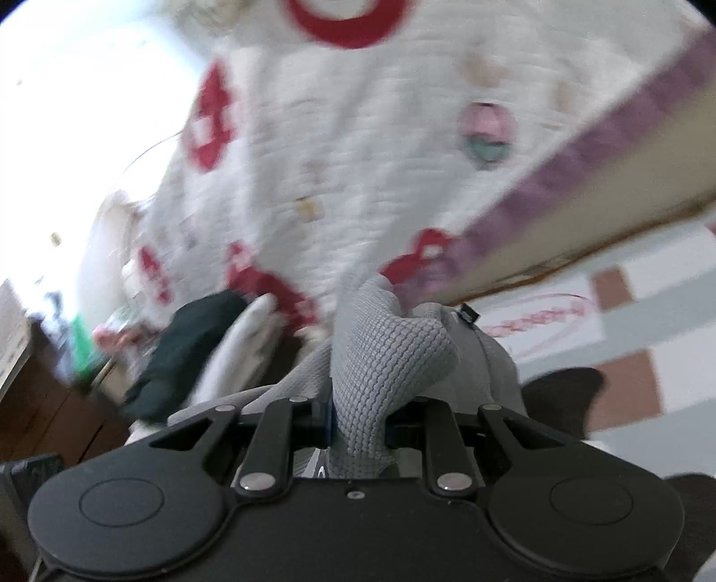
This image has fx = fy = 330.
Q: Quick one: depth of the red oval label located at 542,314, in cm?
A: 35.3 centimetres or so.
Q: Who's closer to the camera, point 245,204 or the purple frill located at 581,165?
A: The purple frill located at 581,165 is nearer the lens.
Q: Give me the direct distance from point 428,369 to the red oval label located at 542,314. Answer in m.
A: Straight line: 0.331 metres.
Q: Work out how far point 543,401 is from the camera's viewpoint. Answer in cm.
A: 27.3 centimetres from the camera.
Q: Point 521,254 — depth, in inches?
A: The depth is 15.9 inches.
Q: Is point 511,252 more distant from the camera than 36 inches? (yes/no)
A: No
